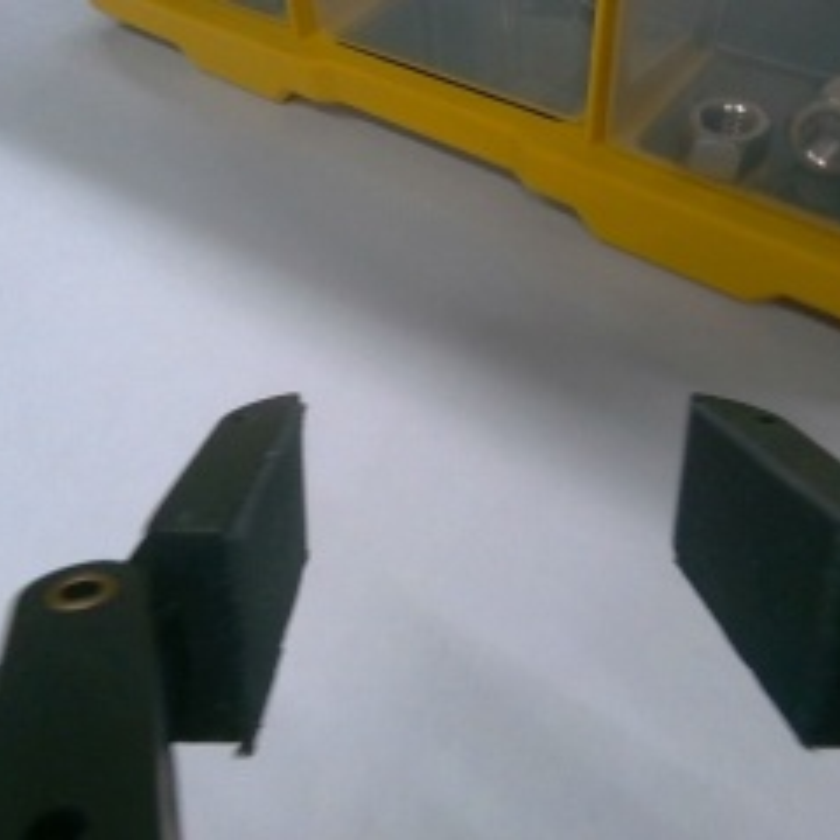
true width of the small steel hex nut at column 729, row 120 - 0.7 inches.
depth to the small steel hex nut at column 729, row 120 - 7.4 inches.
